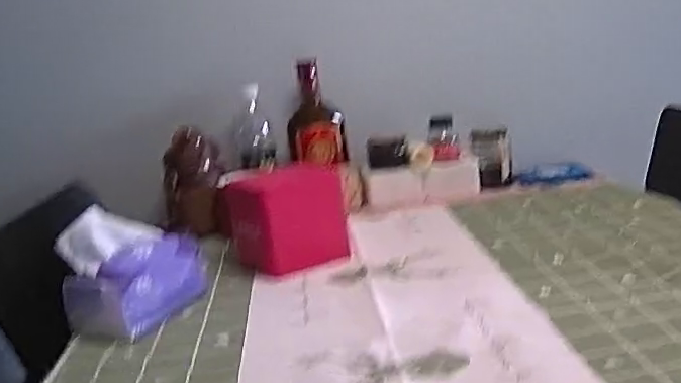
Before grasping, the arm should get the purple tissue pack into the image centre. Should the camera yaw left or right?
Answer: left
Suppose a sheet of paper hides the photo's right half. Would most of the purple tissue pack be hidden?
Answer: no
